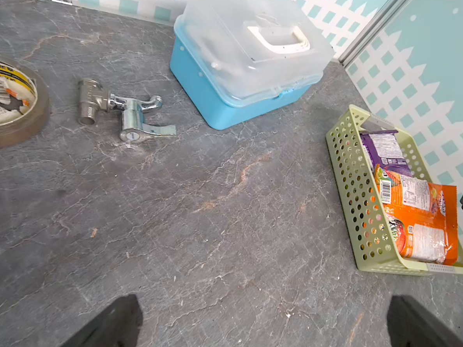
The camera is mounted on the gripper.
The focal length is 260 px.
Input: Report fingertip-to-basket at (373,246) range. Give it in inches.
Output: roughly 14 in
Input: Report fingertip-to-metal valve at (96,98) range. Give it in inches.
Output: roughly 13 in
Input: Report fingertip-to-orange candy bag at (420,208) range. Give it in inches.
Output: roughly 17 in
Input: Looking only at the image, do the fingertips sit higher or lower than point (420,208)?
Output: lower
